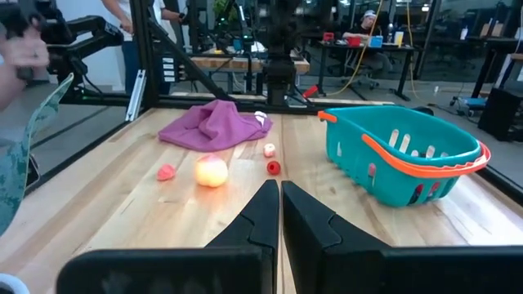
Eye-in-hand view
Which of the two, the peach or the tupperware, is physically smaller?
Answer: The peach
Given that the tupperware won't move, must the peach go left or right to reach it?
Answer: Right
